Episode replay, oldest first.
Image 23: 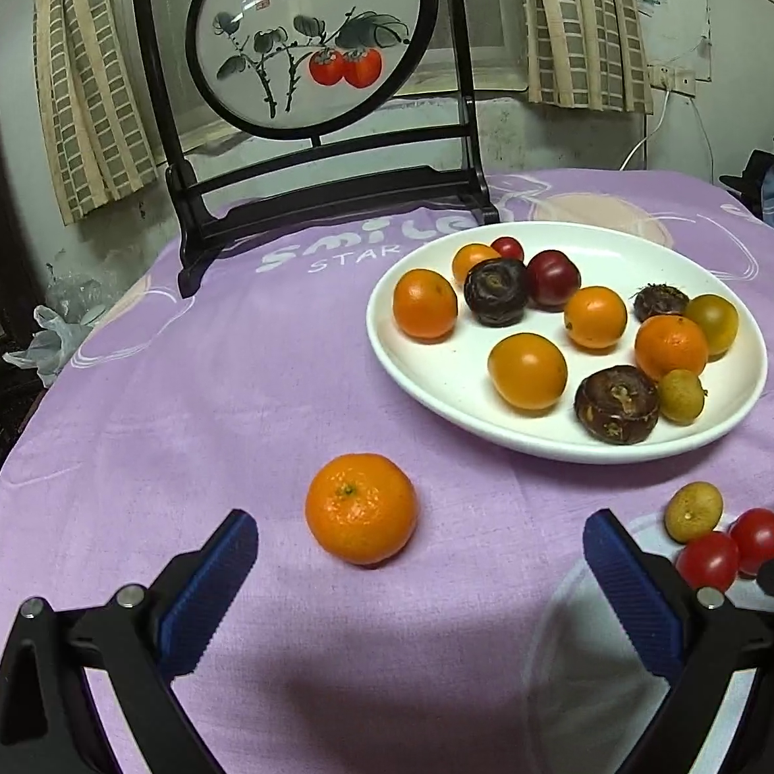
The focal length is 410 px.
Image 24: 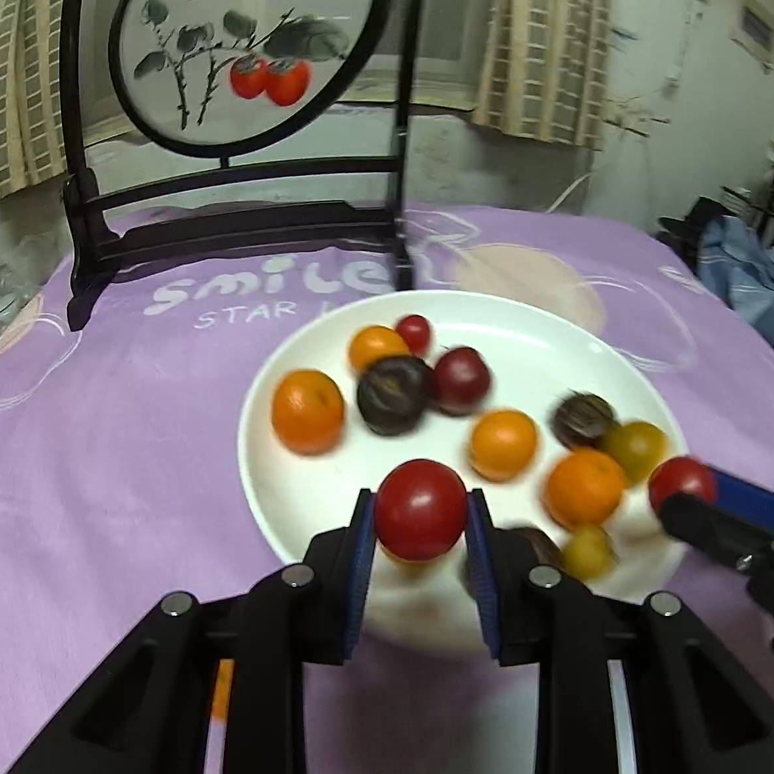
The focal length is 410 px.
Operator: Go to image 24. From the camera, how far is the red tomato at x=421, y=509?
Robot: 106 mm
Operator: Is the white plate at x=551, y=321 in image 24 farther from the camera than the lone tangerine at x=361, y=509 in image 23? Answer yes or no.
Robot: yes
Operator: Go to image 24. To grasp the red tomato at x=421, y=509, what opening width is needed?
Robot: 26 mm
